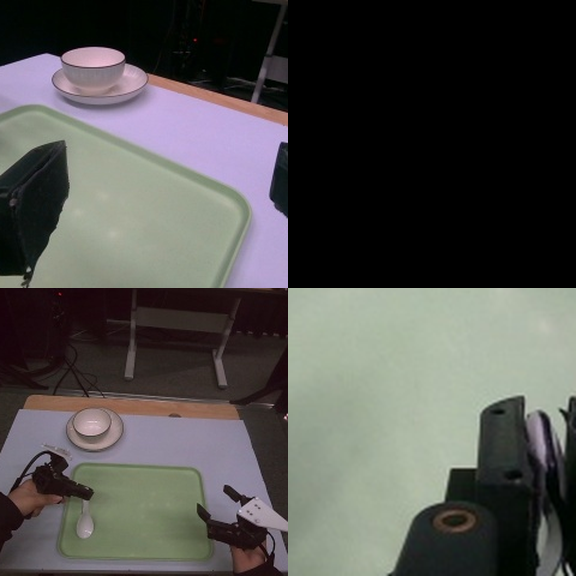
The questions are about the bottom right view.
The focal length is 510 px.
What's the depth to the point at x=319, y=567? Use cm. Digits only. 17.0
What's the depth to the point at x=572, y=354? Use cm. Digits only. 25.3
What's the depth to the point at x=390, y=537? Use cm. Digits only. 18.3
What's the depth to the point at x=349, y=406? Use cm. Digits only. 19.3
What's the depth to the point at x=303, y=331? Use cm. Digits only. 19.4
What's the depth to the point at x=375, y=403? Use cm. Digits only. 19.8
